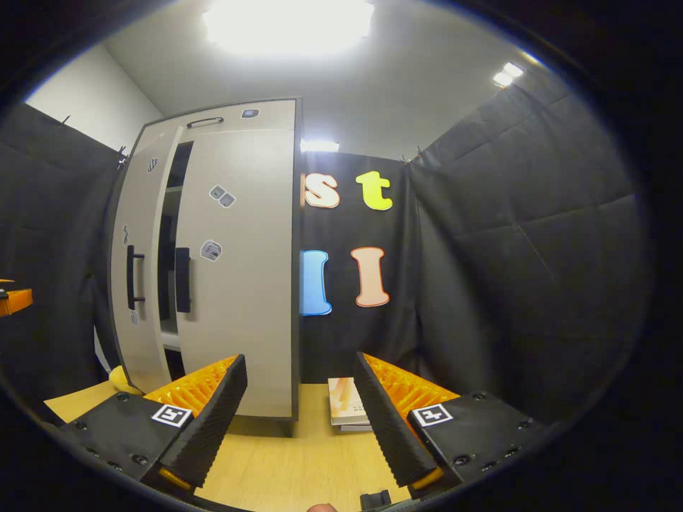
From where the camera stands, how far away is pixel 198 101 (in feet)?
5.657

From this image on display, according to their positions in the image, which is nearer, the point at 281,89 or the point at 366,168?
the point at 366,168

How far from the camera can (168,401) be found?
61mm

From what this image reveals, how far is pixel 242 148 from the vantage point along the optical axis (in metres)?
0.440

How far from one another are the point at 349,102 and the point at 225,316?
2.042m

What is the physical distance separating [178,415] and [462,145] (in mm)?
1197

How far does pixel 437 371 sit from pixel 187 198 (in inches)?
46.34

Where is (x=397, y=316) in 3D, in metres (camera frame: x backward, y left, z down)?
(-1.081, -0.289, 0.336)

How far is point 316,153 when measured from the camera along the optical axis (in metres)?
1.197

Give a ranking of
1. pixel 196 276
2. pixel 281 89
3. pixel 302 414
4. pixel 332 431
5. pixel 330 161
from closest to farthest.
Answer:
pixel 196 276 → pixel 332 431 → pixel 302 414 → pixel 330 161 → pixel 281 89

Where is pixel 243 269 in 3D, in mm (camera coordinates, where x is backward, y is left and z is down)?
(-420, 194, 30)

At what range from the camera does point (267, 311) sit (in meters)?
0.426

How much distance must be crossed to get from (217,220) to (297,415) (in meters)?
0.555

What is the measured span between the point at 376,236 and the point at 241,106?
0.888 m

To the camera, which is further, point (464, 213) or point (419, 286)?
point (419, 286)

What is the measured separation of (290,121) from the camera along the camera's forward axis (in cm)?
52.4

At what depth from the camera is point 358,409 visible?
52.0 centimetres

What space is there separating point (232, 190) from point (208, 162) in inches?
4.43

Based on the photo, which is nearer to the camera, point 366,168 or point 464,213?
point 464,213

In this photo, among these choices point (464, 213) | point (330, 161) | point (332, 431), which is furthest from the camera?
point (330, 161)

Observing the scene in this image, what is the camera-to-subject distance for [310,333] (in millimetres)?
914

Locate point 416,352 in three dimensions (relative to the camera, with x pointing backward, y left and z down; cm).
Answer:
(-102.4, -40.5, 54.6)

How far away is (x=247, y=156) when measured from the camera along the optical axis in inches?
17.39
